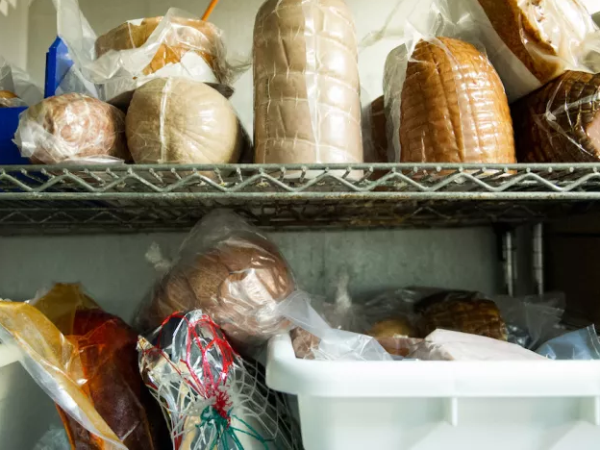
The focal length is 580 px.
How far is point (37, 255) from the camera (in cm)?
98.8
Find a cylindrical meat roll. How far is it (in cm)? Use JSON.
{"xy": [446, 106], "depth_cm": 63.2}
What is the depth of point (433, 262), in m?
0.969
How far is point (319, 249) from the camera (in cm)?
97.4
